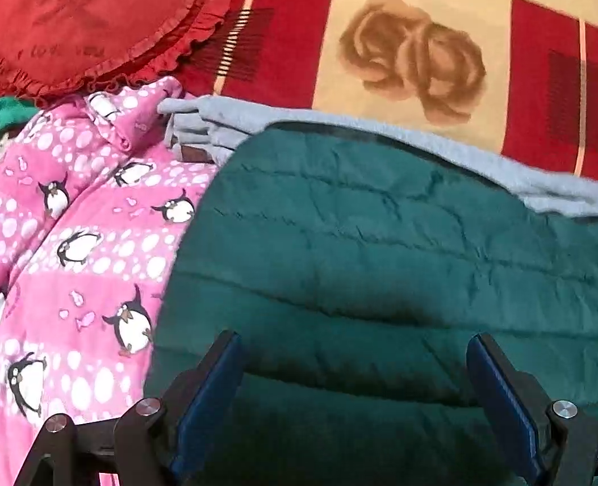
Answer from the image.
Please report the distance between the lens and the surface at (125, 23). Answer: 0.380 m
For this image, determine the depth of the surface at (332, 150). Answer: 0.219 m
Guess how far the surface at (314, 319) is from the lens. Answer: 0.151 m
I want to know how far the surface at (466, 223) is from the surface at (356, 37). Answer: 0.354 m
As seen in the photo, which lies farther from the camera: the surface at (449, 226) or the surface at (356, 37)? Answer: the surface at (356, 37)
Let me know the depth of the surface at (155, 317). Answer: 0.245 m
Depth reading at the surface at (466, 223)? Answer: 0.187 m
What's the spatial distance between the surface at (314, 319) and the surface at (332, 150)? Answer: 0.116 m
